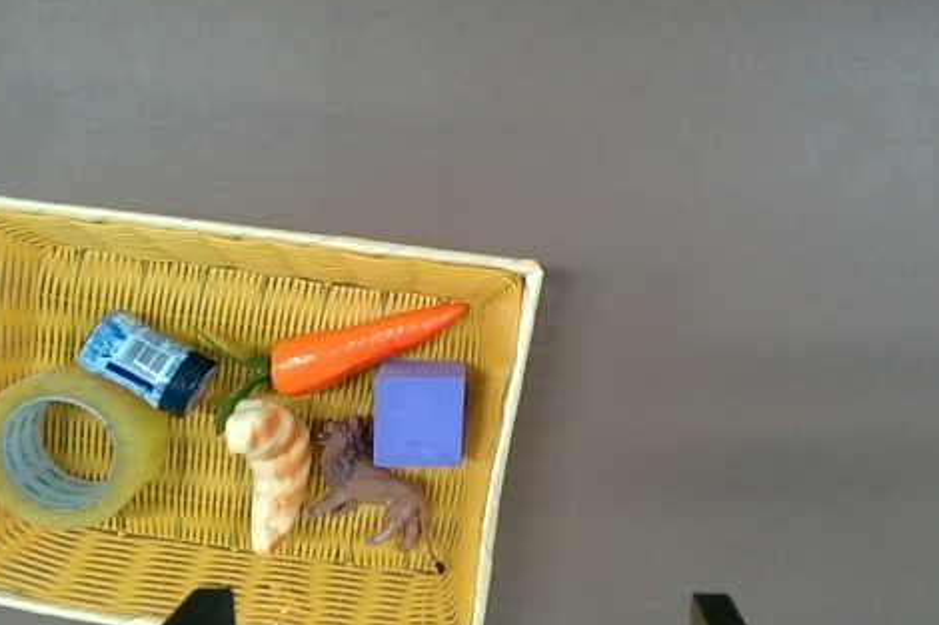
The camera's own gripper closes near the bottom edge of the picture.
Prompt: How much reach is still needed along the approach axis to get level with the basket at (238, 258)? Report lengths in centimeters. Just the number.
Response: 37.6

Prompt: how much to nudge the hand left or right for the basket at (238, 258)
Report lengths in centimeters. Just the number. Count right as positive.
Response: -18.0

